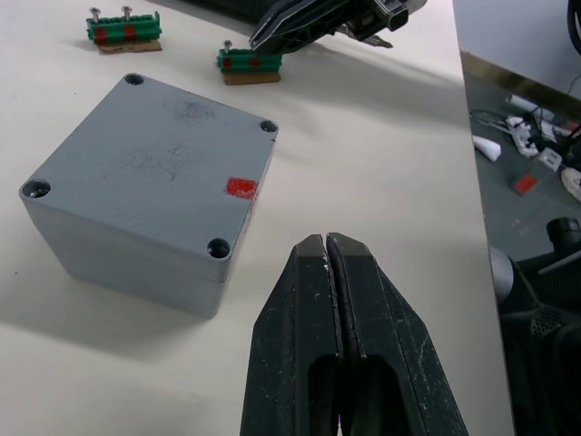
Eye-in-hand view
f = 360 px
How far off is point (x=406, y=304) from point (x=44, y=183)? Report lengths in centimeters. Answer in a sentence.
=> The real-world distance between point (x=44, y=183) and point (x=406, y=304) is approximately 11.3 cm.
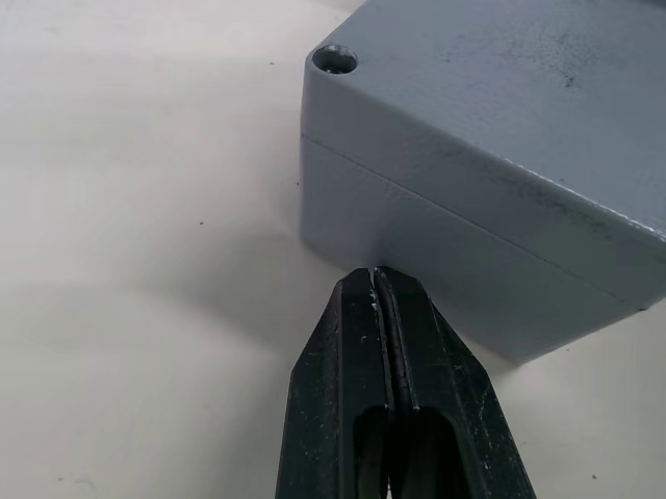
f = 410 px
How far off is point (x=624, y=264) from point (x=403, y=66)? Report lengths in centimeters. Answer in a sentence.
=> The real-world distance between point (x=403, y=66) and point (x=624, y=264) is approximately 4.8 cm.
